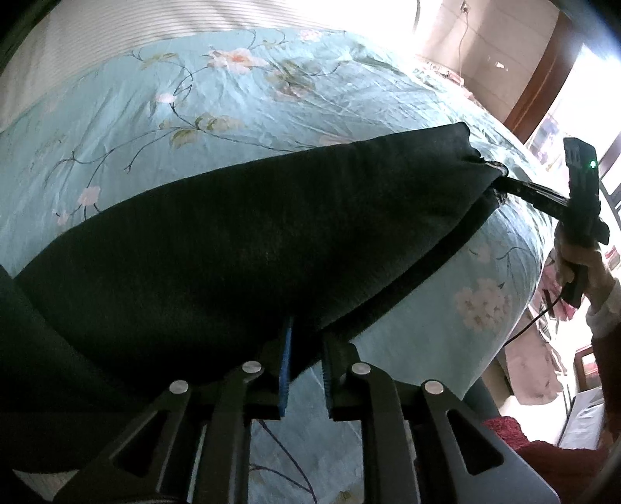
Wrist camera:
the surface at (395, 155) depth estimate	7.9 in
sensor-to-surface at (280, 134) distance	8.9 in
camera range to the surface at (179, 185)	5.6 in
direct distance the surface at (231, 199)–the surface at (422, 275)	5.9 in
